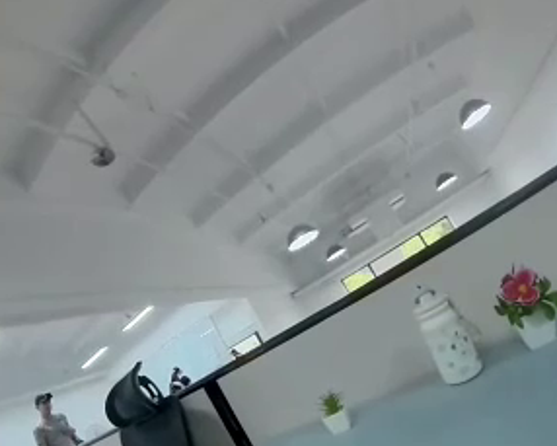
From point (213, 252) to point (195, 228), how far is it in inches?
19.05

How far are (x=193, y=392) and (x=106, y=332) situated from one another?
5238mm

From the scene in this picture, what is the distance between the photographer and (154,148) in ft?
11.279

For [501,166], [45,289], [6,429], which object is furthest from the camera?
[501,166]

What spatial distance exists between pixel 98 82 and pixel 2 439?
212.94 inches

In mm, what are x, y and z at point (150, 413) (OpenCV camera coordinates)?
(-377, 540, 680)

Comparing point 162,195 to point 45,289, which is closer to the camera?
point 45,289

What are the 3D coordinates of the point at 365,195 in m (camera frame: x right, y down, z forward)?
(1.743, -0.587, 6.047)

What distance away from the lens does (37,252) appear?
229.5 centimetres

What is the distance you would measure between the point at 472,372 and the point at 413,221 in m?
5.804

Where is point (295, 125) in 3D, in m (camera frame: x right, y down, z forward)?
(0.249, -1.444, 4.480)

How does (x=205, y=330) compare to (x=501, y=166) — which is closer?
(x=205, y=330)

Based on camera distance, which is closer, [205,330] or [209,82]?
[209,82]

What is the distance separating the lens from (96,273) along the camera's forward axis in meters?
2.770

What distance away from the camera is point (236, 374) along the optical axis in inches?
29.27

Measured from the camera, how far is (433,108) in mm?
5177

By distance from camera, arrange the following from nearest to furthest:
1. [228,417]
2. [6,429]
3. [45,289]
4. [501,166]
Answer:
[228,417] → [45,289] → [6,429] → [501,166]

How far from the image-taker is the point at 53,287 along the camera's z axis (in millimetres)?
2247

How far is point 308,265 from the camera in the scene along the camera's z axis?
6.156 m

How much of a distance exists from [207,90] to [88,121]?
1376mm

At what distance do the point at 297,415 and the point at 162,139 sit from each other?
3.420 metres

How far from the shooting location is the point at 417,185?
230.61 inches

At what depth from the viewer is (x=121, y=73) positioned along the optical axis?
248.2cm
